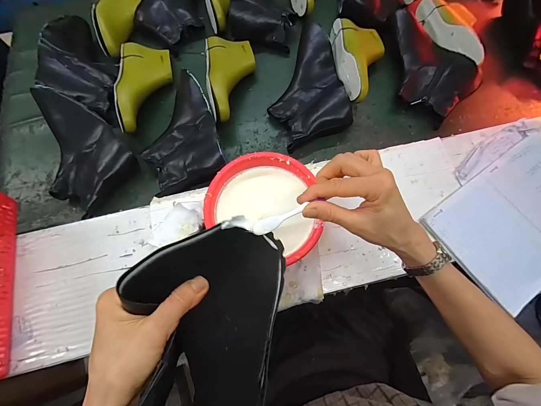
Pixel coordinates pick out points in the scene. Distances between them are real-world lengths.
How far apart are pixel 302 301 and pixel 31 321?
455mm

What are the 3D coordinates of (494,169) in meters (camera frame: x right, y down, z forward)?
(0.435, -0.064, 0.503)

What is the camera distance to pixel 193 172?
523mm

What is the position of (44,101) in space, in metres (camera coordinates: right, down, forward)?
(-0.468, -0.210, 0.536)

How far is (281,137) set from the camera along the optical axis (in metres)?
0.580

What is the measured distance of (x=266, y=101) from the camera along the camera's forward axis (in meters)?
0.619

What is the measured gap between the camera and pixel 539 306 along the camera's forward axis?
20.35 inches

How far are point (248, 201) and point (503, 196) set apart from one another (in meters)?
0.474

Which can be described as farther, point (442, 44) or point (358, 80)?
point (442, 44)

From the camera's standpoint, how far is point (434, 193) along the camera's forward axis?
1.636 ft

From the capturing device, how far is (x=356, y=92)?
0.542 metres

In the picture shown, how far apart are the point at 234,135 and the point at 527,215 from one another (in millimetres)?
591

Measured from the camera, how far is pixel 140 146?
588mm

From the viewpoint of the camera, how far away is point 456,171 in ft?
1.662

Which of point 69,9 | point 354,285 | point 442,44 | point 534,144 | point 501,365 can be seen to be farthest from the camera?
point 69,9

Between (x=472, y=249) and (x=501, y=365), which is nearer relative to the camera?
(x=501, y=365)

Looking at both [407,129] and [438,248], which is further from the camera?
[407,129]

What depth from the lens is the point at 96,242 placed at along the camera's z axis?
0.473 metres

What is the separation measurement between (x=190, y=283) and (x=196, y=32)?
694 mm

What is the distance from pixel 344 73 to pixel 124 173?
1.705 feet

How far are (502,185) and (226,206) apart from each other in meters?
0.515

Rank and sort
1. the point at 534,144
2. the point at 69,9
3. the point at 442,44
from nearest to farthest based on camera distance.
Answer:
the point at 534,144, the point at 442,44, the point at 69,9

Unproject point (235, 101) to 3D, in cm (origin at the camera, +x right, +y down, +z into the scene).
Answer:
(-8.5, -24.7, 63.2)
